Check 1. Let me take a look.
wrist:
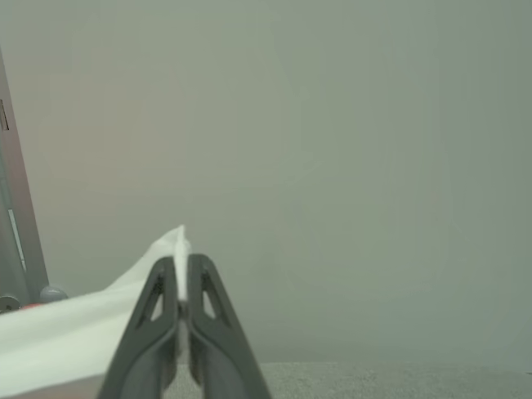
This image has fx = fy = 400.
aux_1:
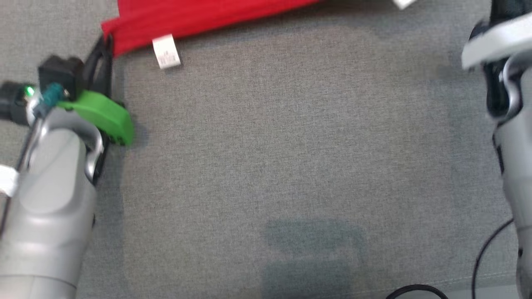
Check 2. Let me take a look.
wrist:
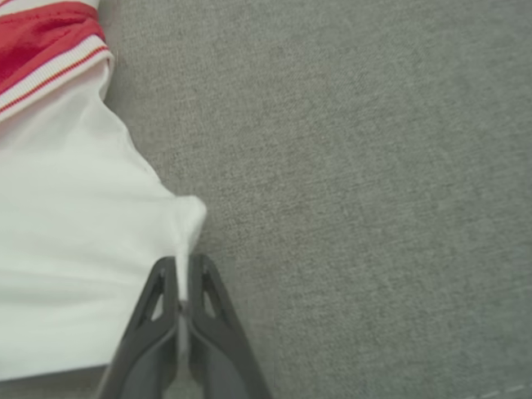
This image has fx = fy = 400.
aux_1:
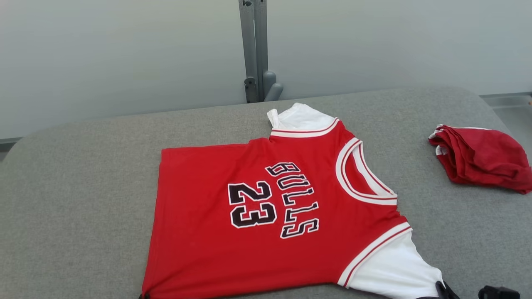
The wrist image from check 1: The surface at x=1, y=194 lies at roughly 469mm from the camera.
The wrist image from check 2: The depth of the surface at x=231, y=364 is 69mm.
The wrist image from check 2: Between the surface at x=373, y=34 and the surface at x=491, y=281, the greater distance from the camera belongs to the surface at x=373, y=34.
